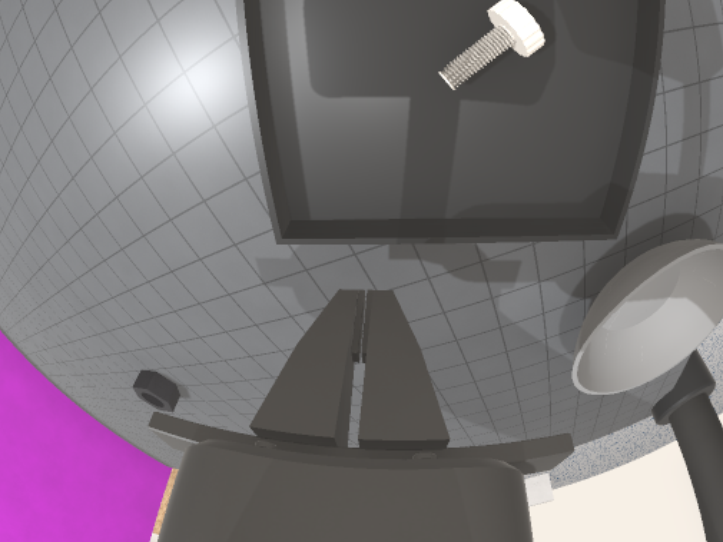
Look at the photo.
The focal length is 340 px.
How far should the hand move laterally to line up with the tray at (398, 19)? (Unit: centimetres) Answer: 1.0 cm to the right or so.
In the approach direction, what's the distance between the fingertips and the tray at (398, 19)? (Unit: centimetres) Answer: 2.9 cm or so.
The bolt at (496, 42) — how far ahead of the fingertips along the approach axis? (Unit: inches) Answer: The bolt at (496, 42): 0.6 in.
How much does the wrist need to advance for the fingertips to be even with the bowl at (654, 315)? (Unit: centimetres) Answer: The bowl at (654, 315) is 2.6 cm ahead.
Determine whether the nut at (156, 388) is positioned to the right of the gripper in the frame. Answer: no
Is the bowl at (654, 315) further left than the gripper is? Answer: no
